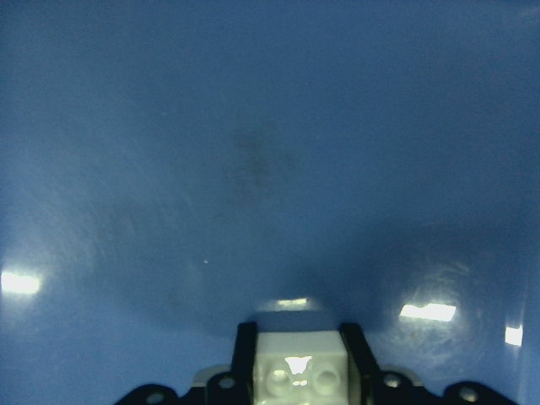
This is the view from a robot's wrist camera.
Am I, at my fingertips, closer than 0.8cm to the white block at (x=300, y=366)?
no

